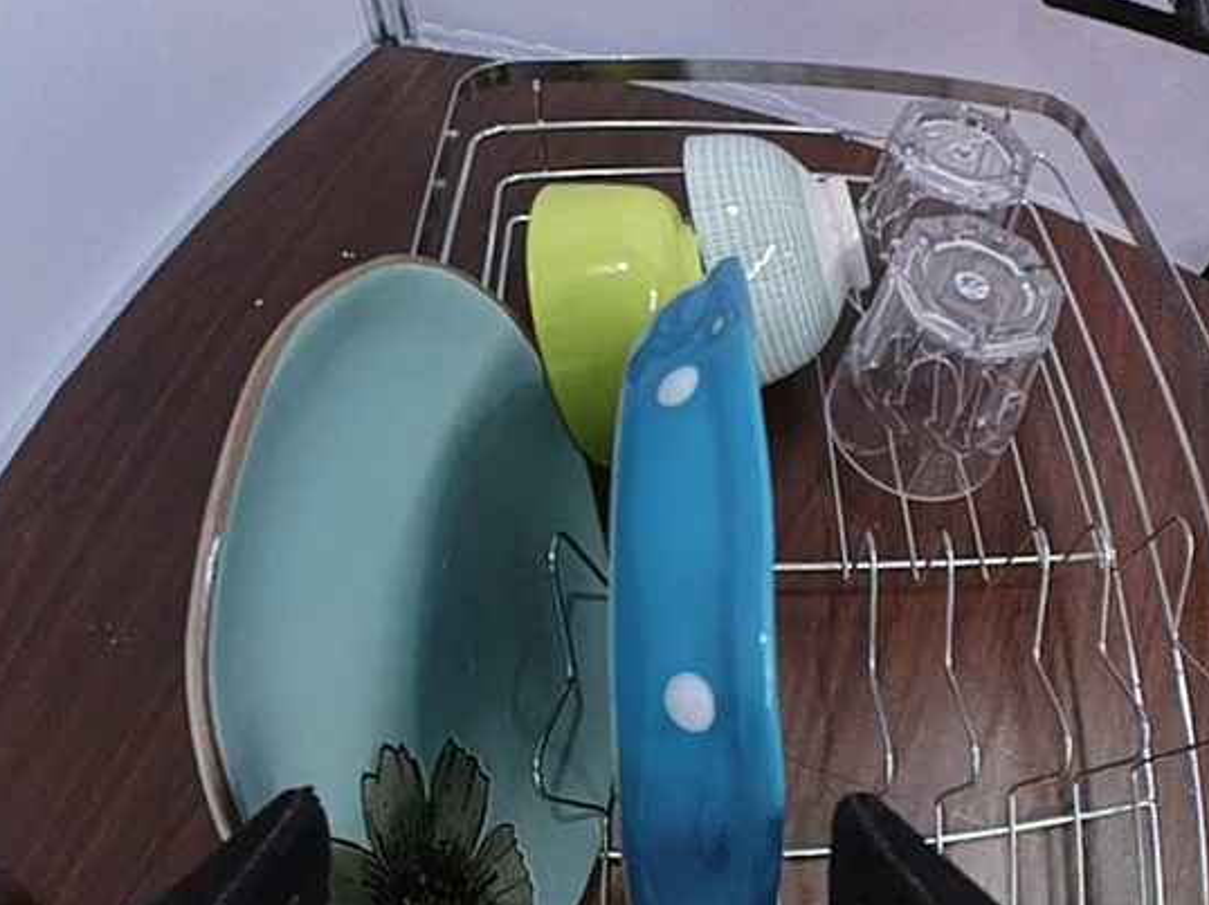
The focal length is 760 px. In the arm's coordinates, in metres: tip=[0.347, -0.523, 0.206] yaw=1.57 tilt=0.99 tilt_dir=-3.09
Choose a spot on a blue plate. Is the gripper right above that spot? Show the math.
Blue plate: at (693, 535)
Going straight down, the gripper lands at: (615, 859)
Offset right in the picture ≈ 0.018 m
Offset up in the picture ≈ 0.043 m
Picture right, in the arm's axes = (cos(yaw), sin(yaw)) = (cos(1.57), sin(1.57)) = (0.001, 1.000)
Picture up, in the arm's axes = (-sin(yaw), cos(yaw)) = (-1.000, 0.001)
Move = offset right × picture right + offset up × picture up = 0.018 × (0.001, 1.000) + 0.043 × (-1.000, 0.001) = (-0.043, 0.018) m
New position = tip + move = (0.347, -0.523) + (-0.043, 0.018) = (0.304, -0.505) m
Length of the move = √((-0.043)² + 0.018²) = 0.047 m
Lined up (within 0.02 m)? 0.047 ≥ 0.02, so no
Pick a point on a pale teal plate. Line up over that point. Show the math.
Pale teal plate: at (378, 654)
Going straight down, the gripper lands at: (615, 859)
Offset right in the picture ≈ -0.050 m
Offset up in the picture ≈ 0.043 m
Picture right, in the arm's axes = (cos(yaw), sin(yaw)) = (cos(1.57), sin(1.57)) = (0.001, 1.000)
Picture up, in the arm's axes = (-sin(yaw), cos(yaw)) = (-1.000, 0.001)
Move = offset right × picture right + offset up × picture up = -0.050 × (0.001, 1.000) + 0.043 × (-1.000, 0.001) = (-0.043, -0.050) m
New position = tip + move = (0.347, -0.523) + (-0.043, -0.050) = (0.304, -0.573) m
Length of the move = √((-0.043)² + (-0.050)²) = 0.066 m
Already lined up (within 0.02 m)? 0.066 ≥ 0.02, so no
